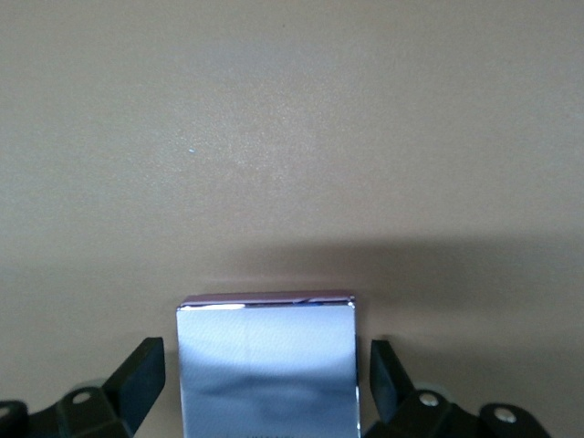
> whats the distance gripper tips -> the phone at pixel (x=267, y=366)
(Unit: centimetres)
2.0 cm.
